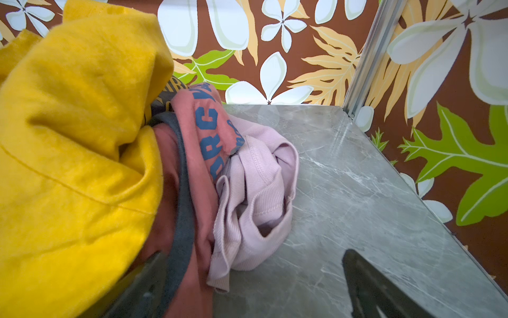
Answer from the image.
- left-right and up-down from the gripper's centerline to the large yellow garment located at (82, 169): 7.0 centimetres to the left, 5.0 centimetres up
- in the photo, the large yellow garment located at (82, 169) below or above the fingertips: above
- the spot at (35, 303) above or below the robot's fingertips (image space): below
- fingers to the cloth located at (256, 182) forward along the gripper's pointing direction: 9.0 centimetres
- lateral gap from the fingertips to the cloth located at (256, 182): 0.5 centimetres to the right
